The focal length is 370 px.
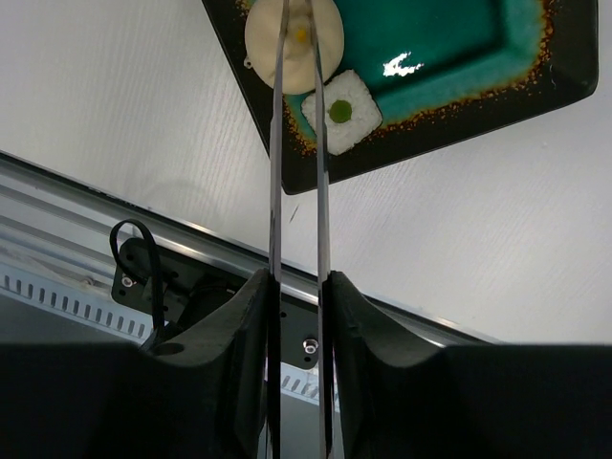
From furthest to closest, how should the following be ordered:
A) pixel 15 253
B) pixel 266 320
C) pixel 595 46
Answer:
pixel 15 253 → pixel 595 46 → pixel 266 320

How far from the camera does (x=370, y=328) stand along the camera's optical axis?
8.8 cm

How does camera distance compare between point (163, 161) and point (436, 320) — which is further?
point (436, 320)

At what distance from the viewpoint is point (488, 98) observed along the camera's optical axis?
0.772 ft

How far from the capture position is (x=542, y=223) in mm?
289

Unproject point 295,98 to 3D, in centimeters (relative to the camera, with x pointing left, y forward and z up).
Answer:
(0.7, 23.8, 8.6)

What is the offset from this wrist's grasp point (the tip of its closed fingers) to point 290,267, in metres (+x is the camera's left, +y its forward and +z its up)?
(0.013, 0.175, -0.010)

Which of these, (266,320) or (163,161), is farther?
(163,161)

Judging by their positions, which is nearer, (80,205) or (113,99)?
(113,99)

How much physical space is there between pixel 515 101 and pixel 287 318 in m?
0.244

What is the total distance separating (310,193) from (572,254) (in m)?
0.218

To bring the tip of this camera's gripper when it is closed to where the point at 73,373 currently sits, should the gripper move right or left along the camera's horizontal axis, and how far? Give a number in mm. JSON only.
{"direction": "left", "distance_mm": 19}

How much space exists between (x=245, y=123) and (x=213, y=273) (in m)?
0.129

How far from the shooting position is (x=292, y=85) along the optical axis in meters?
0.216

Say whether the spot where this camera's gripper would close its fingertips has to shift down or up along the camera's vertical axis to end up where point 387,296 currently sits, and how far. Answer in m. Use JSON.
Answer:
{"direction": "down", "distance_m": 0.037}

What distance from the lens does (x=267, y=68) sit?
0.208m

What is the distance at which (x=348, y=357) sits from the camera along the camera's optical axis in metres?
0.082

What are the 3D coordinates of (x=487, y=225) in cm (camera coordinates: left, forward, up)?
(-14.2, 29.2, 0.6)

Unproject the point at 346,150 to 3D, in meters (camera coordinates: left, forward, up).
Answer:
(-0.026, 0.251, 0.056)

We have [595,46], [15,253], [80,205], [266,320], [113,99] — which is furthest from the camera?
[15,253]

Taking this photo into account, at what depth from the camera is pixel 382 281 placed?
0.321m

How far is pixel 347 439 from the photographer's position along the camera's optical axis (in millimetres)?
90

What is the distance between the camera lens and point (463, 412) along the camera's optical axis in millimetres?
33

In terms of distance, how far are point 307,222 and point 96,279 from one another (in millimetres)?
202

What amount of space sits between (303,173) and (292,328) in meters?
0.153

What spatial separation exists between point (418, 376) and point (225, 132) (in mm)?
258

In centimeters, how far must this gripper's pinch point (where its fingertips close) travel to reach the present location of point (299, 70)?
12.6
